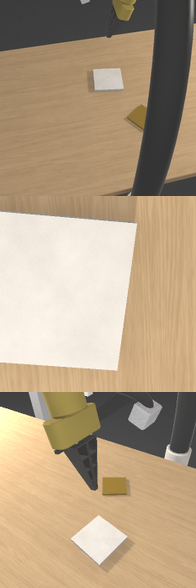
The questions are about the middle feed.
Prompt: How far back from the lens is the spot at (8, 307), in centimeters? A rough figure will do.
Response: 35 cm

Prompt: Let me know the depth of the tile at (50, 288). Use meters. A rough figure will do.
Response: 0.35 m

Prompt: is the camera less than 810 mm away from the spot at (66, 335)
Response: Yep

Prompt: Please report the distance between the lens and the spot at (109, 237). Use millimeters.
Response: 344 mm

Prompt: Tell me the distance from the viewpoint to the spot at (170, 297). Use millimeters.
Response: 369 mm

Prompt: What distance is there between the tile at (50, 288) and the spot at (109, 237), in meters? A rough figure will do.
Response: 0.05 m

